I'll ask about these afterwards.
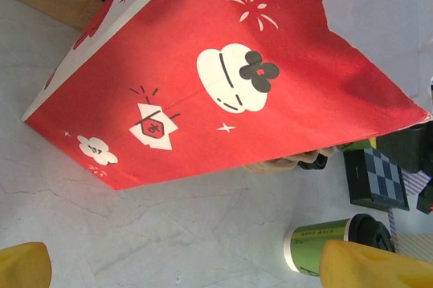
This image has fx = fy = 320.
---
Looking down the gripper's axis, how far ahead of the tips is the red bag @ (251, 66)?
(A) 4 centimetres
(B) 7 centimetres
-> (B)
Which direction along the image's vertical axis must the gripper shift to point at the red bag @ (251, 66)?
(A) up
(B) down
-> (A)
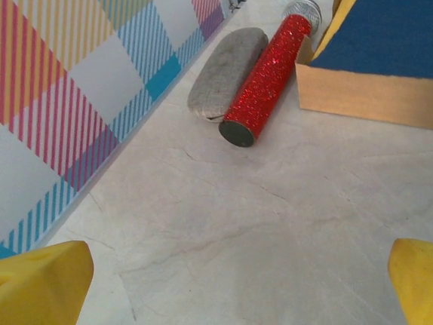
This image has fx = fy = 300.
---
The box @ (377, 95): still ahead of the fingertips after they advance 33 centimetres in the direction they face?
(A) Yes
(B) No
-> (B)
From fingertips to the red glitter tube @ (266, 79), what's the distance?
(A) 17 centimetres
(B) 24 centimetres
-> (B)
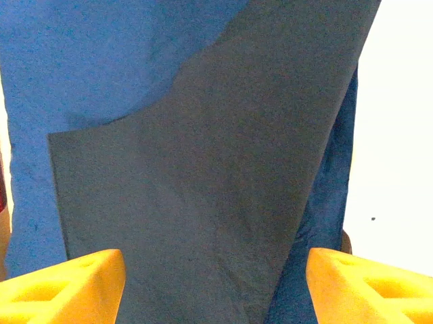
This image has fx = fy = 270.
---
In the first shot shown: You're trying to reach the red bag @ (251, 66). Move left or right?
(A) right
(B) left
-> (A)
